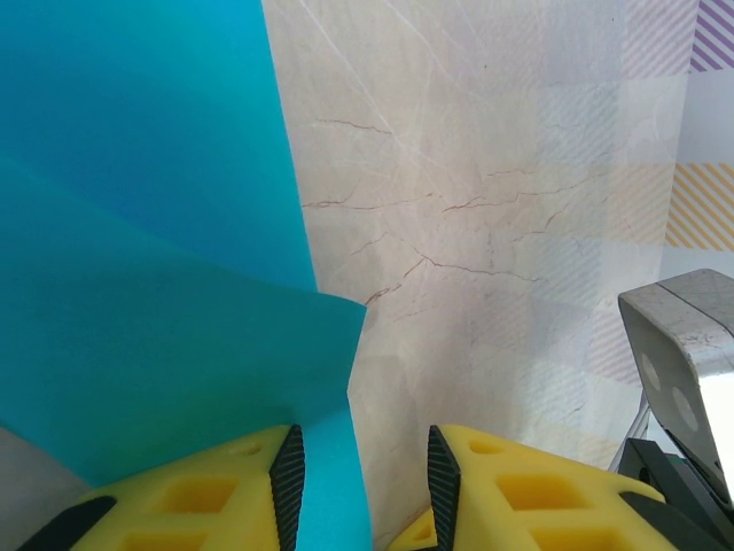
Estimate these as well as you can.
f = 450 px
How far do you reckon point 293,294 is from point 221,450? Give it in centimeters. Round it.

Roughly 3 centimeters.

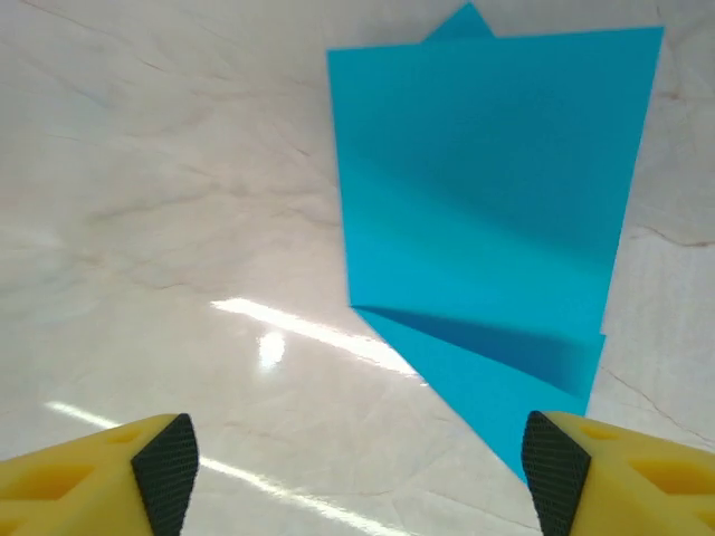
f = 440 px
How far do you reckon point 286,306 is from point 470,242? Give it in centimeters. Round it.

Roughly 8 centimeters.

